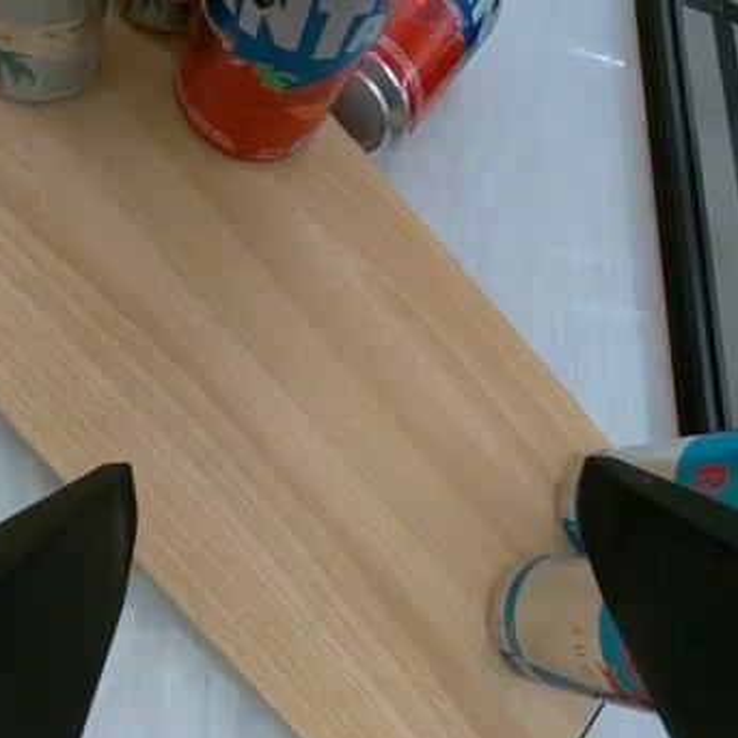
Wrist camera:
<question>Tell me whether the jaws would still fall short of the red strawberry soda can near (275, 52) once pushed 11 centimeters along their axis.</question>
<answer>Yes.</answer>
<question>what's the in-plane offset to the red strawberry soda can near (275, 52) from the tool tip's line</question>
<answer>Left 1.6 centimeters, then up 7.7 centimeters.</answer>
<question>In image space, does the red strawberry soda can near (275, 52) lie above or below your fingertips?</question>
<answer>Above.</answer>
